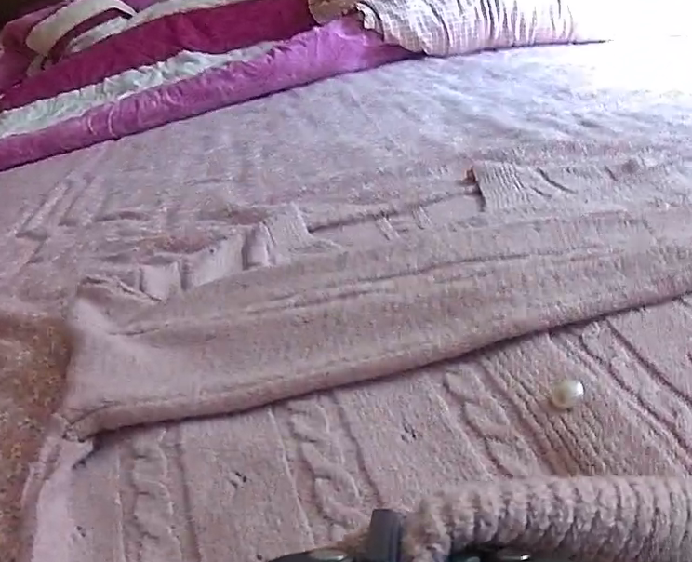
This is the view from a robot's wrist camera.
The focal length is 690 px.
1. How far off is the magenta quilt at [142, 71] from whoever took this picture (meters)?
1.59 metres
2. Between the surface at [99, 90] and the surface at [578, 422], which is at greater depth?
the surface at [99, 90]
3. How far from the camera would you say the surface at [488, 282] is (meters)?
0.35 metres
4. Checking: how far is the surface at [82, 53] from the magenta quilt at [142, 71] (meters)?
0.25 metres
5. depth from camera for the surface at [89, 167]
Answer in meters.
1.07 metres
